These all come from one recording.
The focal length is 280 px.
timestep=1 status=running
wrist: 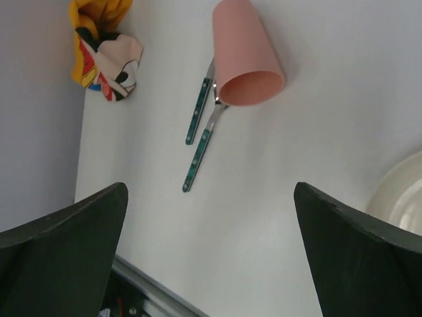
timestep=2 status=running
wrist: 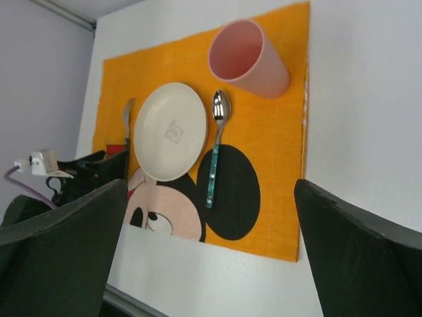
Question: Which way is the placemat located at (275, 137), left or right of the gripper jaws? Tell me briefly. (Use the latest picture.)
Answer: Right, no doubt.

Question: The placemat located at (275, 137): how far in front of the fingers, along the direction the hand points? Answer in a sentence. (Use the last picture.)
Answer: That'd be 0.224 meters.

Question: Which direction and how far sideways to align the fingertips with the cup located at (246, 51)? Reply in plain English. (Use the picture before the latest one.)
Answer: 0.039 meters to the right to line up with the cup located at (246, 51).

